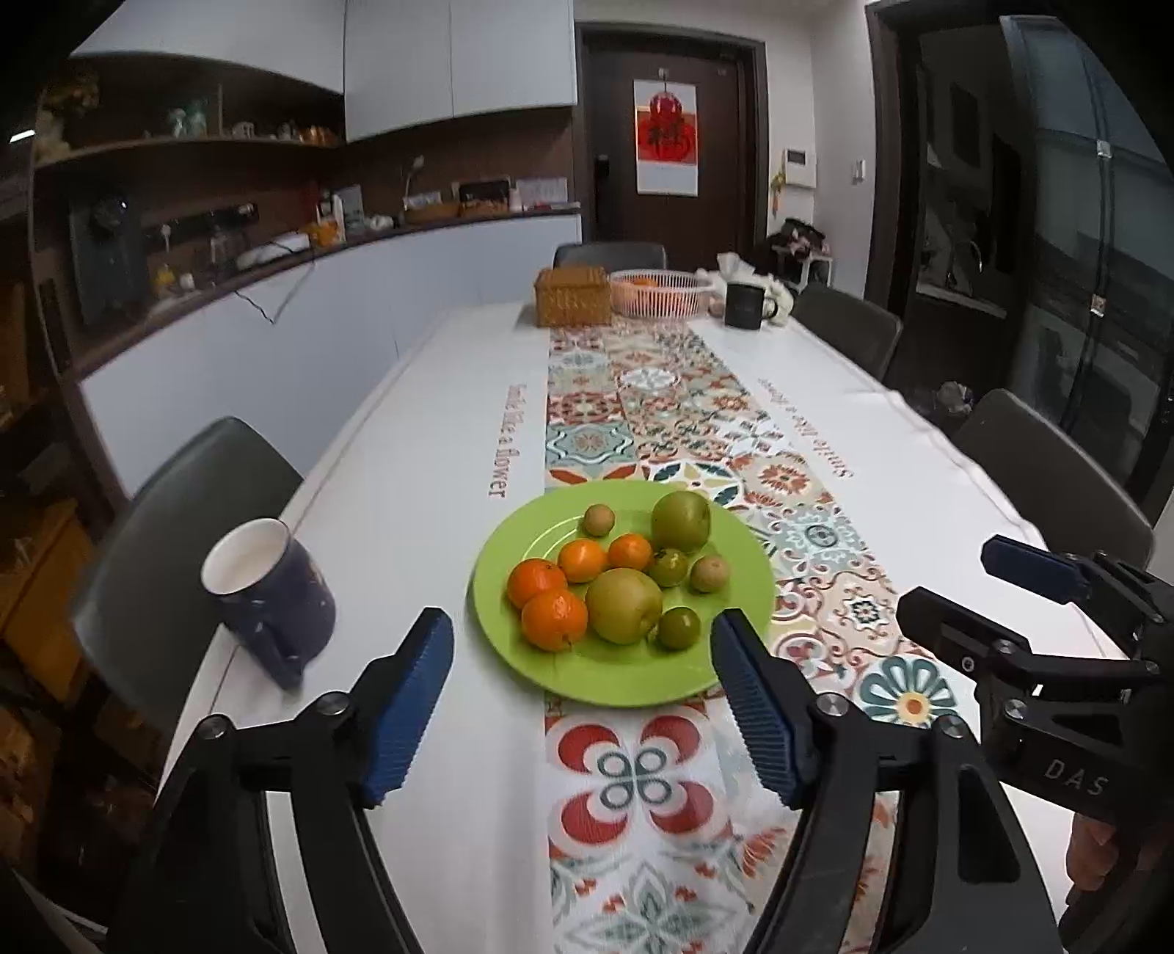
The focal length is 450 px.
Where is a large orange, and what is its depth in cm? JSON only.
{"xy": [532, 577], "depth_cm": 29.8}
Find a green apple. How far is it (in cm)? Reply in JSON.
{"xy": [625, 604], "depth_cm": 27.1}
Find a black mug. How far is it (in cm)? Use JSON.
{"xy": [275, 601], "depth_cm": 24.6}
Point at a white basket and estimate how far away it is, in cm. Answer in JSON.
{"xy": [642, 293], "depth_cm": 92.6}
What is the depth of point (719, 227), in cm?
209.9
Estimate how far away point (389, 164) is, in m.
1.635
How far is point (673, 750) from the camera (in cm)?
23.5
